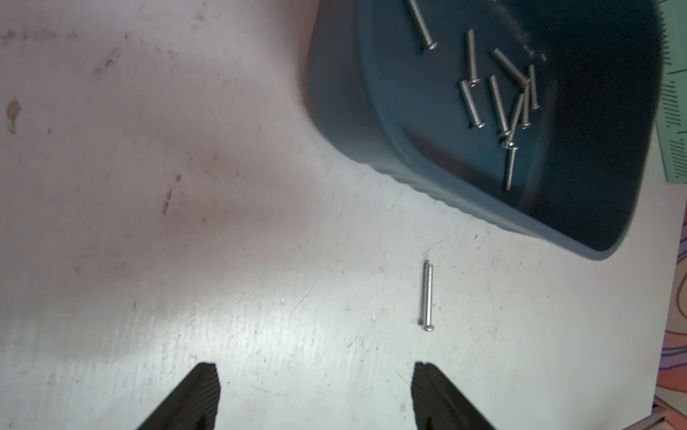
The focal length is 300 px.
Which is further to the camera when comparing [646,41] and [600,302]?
[600,302]

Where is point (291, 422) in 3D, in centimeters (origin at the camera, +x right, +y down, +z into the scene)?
(-3.0, 11.0, 16.4)

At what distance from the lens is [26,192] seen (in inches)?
3.73

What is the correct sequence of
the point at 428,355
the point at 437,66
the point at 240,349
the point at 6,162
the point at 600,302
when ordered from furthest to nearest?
1. the point at 600,302
2. the point at 428,355
3. the point at 437,66
4. the point at 240,349
5. the point at 6,162

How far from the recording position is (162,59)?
0.115 m

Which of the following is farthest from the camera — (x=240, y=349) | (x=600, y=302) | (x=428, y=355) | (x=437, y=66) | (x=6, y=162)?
(x=600, y=302)

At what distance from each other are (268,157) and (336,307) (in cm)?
9.0

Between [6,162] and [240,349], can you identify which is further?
[240,349]

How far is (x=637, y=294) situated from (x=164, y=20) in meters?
0.596

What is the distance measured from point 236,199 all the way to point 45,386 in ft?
0.329

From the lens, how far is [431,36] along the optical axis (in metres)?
0.194

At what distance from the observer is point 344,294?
0.580 feet

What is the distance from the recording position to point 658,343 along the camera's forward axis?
19.98 inches

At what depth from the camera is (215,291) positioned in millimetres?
135

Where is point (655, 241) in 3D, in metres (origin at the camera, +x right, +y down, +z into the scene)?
(0.426, 0.034, 0.458)

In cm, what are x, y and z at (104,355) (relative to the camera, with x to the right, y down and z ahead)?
(-9.9, 5.5, 11.2)

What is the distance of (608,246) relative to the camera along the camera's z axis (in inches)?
8.13

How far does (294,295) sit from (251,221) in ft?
0.149

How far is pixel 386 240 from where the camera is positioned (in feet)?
0.627

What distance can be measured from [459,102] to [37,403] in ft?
0.872

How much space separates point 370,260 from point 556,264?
227mm

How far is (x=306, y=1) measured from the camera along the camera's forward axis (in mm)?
147

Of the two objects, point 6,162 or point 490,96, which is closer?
point 6,162
